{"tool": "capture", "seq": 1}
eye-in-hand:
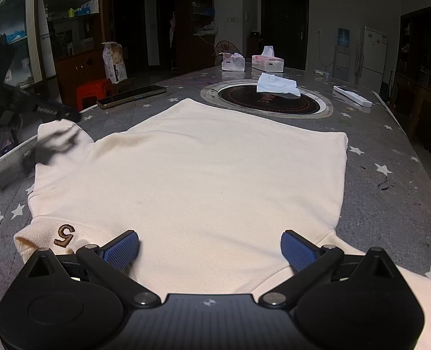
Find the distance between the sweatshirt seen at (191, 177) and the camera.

8.4 in

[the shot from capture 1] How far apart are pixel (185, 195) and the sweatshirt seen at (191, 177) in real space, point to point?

1.0 in

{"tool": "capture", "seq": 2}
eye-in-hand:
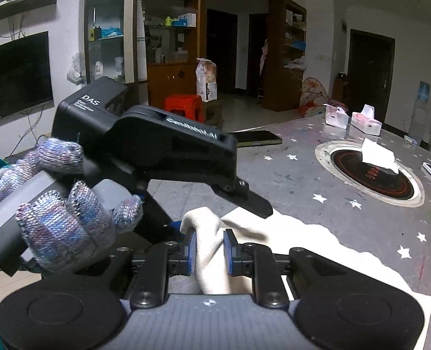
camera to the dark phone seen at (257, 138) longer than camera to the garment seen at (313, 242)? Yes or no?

yes

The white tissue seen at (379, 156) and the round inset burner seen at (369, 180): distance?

6.7 in

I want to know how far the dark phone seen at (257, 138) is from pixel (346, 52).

190.8 in

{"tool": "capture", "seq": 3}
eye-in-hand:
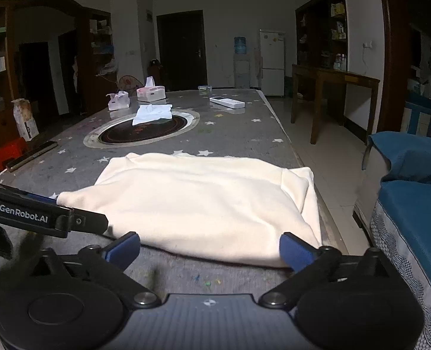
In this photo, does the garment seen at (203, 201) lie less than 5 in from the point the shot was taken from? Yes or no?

no

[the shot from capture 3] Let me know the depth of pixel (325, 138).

88.9 in

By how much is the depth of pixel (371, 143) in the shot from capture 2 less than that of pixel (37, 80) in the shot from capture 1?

23.8 in

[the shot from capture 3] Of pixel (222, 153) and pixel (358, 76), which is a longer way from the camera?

pixel (358, 76)

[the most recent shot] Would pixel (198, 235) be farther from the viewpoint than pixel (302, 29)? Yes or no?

no

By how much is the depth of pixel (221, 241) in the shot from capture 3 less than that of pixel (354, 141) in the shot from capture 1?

5.3 in

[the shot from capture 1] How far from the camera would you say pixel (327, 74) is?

32.7 in

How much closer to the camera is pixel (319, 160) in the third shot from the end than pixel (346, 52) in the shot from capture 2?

131.6 in

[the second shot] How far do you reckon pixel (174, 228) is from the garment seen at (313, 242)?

5.8 in

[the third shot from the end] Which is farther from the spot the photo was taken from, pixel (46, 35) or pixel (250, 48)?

pixel (250, 48)

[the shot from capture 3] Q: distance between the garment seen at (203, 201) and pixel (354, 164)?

78.5 in

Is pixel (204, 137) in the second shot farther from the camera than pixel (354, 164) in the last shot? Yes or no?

no

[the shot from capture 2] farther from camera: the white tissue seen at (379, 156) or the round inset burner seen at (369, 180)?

the white tissue

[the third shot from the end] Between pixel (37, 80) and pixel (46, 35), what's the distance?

18.2 in

